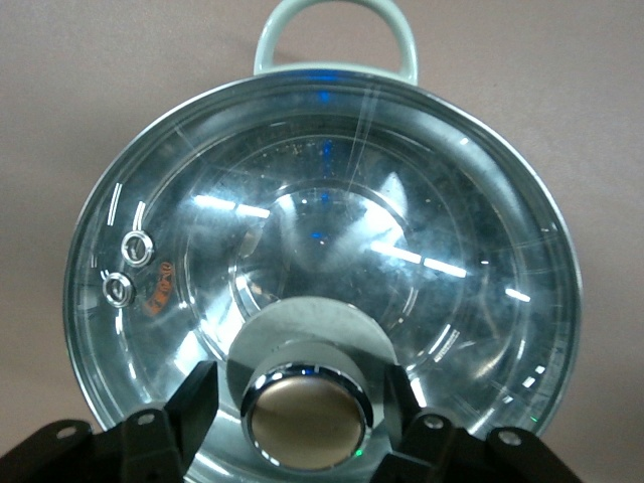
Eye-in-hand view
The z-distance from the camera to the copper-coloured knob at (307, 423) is 13.0 centimeters.
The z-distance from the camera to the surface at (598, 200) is 29.8 centimeters.
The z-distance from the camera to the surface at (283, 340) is 15.2 centimeters.
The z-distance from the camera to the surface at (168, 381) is 20.1 centimeters.
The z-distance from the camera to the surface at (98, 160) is 29.9 centimeters.
